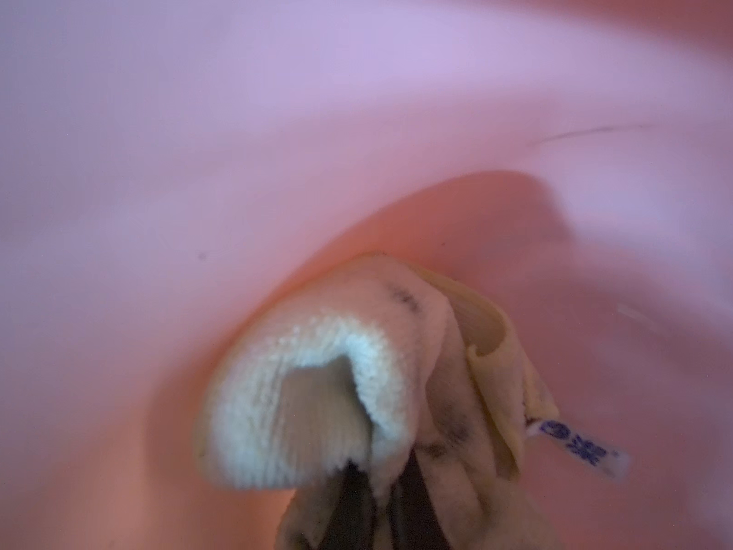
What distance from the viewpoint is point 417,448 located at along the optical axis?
0.312ft

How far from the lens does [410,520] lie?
2.44 inches

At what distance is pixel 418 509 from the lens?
6.4cm

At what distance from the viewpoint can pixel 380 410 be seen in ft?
0.240

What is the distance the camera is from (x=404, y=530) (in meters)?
0.060

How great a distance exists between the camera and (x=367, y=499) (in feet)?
0.224

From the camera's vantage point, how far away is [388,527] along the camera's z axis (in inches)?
2.73
